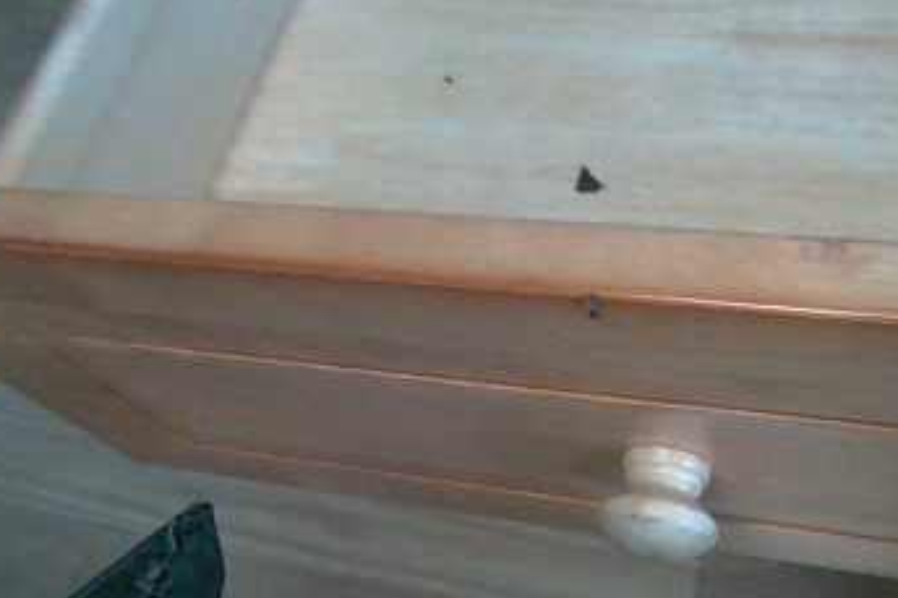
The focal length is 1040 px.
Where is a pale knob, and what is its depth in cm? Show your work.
Pixel: (661, 520)
Endpoints: (651, 558), (678, 449)
Span in the image = sqrt((678 - 651)**2 + (558 - 449)**2) = 112 px
Physical span ~ 2.3 cm
Depth = focal length * physical span / span in the image = 1040 * 2.3 / 112 = 21.4 cm
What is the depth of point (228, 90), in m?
0.345
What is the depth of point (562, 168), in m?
0.317
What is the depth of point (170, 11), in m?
0.314
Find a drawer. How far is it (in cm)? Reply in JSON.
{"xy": [836, 69], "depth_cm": 31.1}
